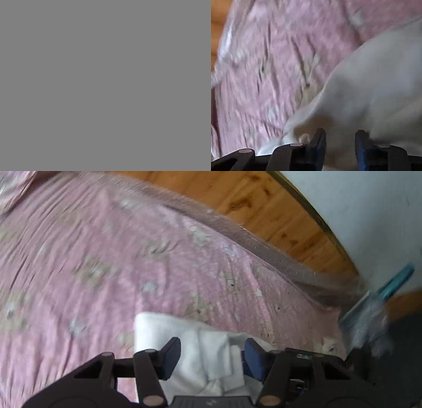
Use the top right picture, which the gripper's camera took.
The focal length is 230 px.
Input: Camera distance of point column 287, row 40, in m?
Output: 0.337 m
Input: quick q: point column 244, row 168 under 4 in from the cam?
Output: yes
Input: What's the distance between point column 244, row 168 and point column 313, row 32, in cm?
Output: 23.1 cm
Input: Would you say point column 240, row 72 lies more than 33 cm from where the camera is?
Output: yes
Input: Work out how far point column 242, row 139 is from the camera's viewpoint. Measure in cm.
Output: 43.5 cm
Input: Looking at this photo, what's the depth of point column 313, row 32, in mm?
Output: 286 mm
